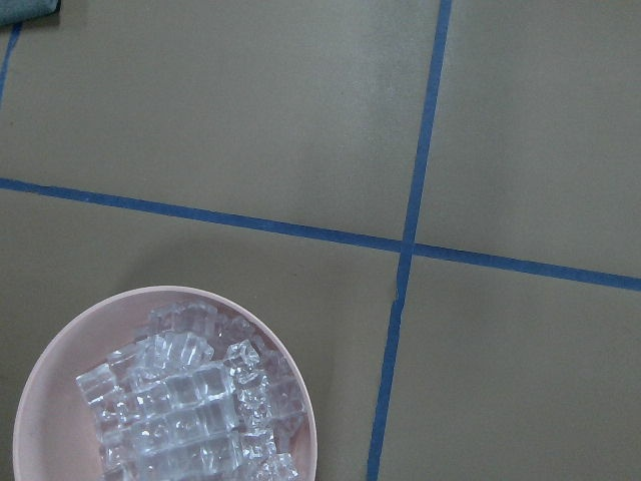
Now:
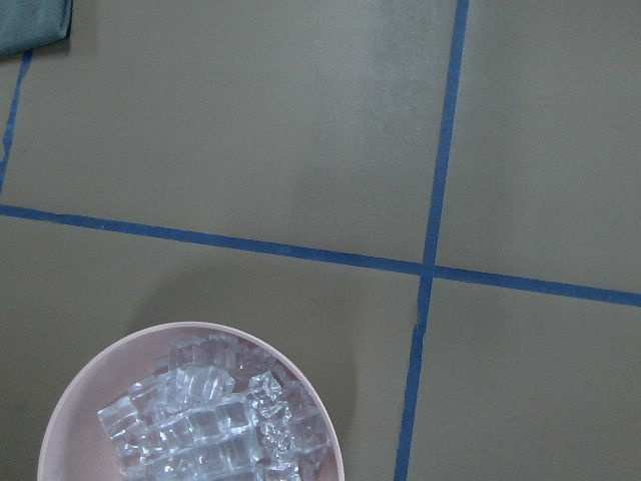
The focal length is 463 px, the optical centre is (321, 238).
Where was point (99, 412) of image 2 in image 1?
[78, 377]
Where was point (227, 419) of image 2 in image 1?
[205, 386]
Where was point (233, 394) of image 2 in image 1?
[211, 362]
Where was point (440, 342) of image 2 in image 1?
[417, 318]
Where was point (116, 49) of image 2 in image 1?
[106, 24]
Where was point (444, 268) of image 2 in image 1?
[424, 245]
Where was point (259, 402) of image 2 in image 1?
[237, 370]
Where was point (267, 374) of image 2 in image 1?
[246, 342]
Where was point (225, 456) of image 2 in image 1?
[202, 422]
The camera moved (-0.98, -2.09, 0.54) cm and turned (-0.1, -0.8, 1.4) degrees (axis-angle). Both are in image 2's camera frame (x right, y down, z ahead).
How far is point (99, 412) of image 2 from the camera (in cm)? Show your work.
In image 1: (78, 377)
Lens distortion: small
With the camera's turn undone = (78, 377) rotated by (0.1, 0.8, -1.4) degrees = (90, 381)
Parallax in y = 381 - 412 = -31 px
Pixels from centre = 381 - 238 = 143 px
Depth = (focal length * move down - pixels from centre * move ahead) / parallax = (463 * (-2.09) - 143 * 0.54) / (-31) = (-967.67 - 77.22) / (-31) = -1044.89 / (-31) = 33.7 cm
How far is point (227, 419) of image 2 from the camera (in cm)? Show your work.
In image 1: (205, 386)
Lens distortion: small
With the camera's turn undone = (205, 386) rotated by (0.1, 0.8, -1.4) degrees = (216, 387)
Parallax in y = 387 - 419 = -32 px
Pixels from centre = 387 - 238 = 149 px
Depth = (focal length * move down - pixels from centre * move ahead) / parallax = (463 * (-2.09) - 149 * 0.54) / (-32) = (-967.67 - 80.46) / (-32) = -1048.13 / (-32) = 32.8 cm
